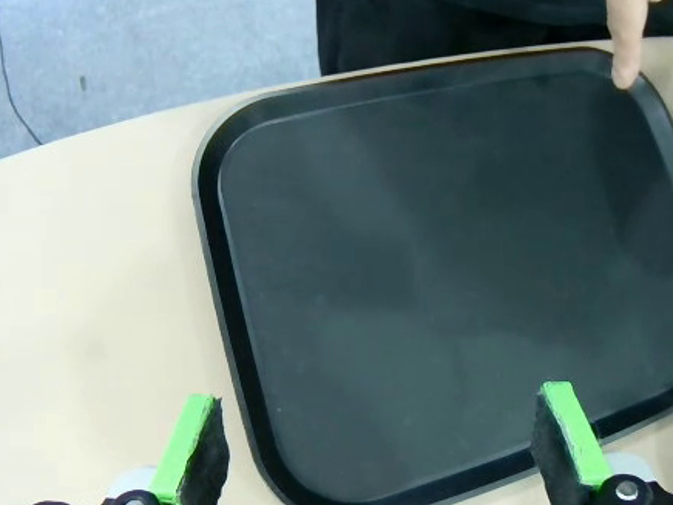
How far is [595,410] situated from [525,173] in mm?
162

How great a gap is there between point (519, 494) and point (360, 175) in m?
0.222

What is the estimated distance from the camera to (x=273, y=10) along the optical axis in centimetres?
140.2

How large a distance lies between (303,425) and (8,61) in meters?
1.502

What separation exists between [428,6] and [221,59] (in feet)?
3.348

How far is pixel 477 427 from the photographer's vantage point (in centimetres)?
31.3

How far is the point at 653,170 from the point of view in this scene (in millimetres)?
366

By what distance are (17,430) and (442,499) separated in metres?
0.258

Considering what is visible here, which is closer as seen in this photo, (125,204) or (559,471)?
(559,471)

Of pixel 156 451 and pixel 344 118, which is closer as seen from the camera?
pixel 156 451

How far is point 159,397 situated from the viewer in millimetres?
308

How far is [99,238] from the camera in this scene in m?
0.328

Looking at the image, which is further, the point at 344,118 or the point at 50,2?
the point at 50,2

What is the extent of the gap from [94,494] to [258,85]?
1191 mm

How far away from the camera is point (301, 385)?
313 millimetres

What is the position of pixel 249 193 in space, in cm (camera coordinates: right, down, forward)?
(-5.4, -3.6, 33.9)

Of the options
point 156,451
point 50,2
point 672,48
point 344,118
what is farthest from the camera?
point 50,2

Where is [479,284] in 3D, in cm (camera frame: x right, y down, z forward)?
(8.7, 2.0, 33.5)

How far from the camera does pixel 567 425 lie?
11.3cm

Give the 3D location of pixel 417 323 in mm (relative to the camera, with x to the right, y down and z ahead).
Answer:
(48, 42, 326)

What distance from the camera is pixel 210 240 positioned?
318 millimetres

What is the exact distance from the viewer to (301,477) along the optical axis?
0.300 meters

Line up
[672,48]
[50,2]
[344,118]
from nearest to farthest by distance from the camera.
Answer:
[344,118], [672,48], [50,2]
